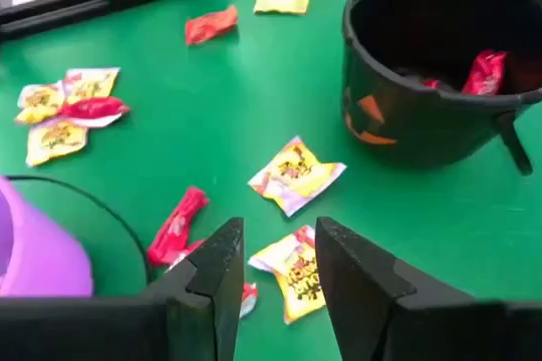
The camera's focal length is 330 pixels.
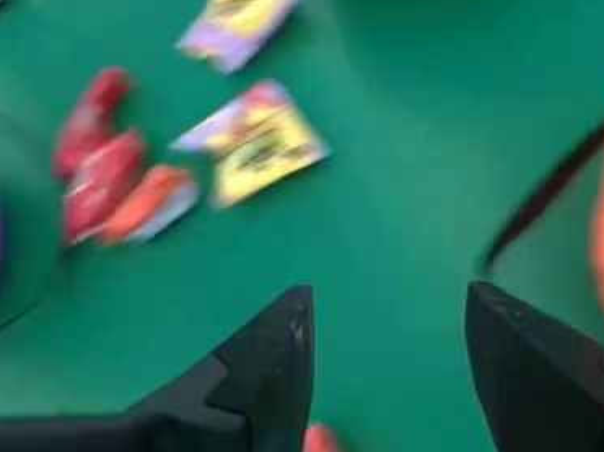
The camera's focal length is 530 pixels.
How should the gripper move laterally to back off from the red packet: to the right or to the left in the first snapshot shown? Left
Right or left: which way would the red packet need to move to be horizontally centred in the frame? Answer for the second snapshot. Right
